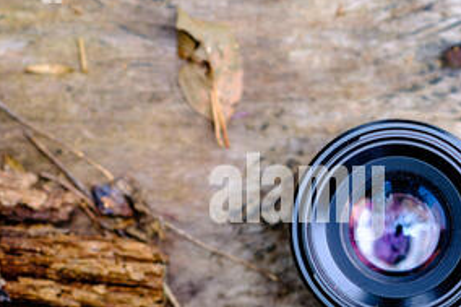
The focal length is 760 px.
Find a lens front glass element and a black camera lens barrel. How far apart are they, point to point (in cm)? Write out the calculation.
Lens front glass element: at (398, 231), depth ≈ 24.2 cm
Black camera lens barrel: at (413, 236), depth ≈ 24.1 cm
Offset across the image ≈ 0.5 cm
Depth offset = 24.2 - 24.1 = 0.1 cm
Total distance = sqrt(offset across the image^2 + depth offset^2) = sqrt(0.5^2 + 0.1^2) = 0.5 cm
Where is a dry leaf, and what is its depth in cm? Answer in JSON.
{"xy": [210, 70], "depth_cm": 23.5}
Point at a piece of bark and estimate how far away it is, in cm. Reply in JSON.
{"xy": [83, 273], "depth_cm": 22.9}
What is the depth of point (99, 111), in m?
0.239
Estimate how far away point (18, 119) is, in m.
0.239
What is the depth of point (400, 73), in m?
0.239
